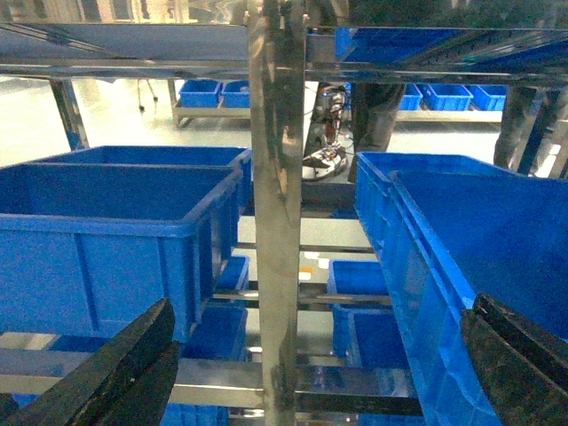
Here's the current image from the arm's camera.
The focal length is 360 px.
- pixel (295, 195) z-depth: 11.0 in
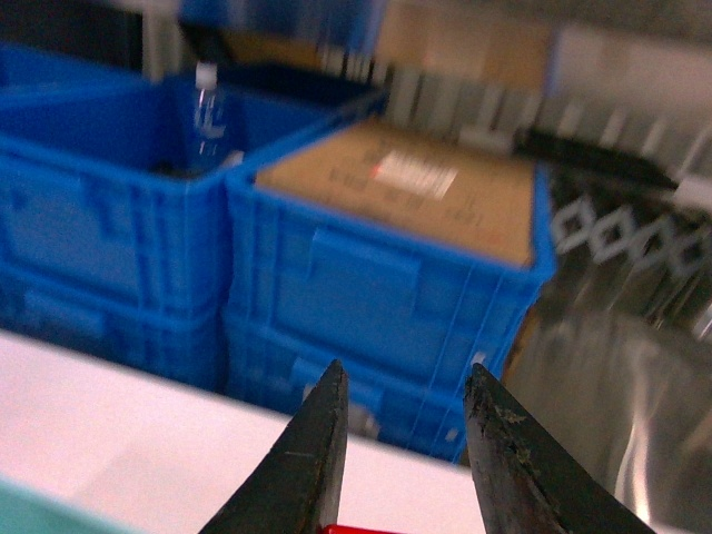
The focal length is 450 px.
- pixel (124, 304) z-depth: 19.2 in
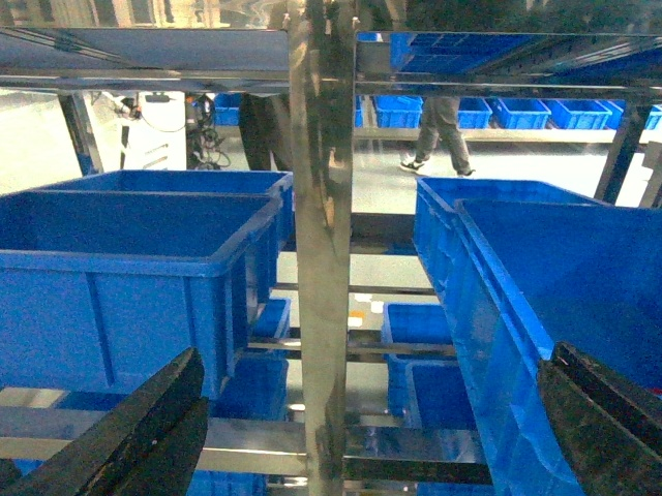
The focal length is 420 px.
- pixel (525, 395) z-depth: 12.5 in
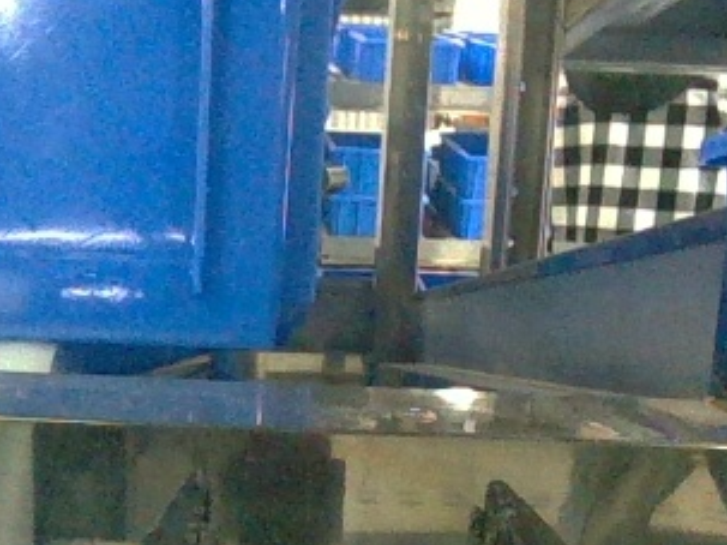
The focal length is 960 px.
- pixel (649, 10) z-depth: 30.3 in
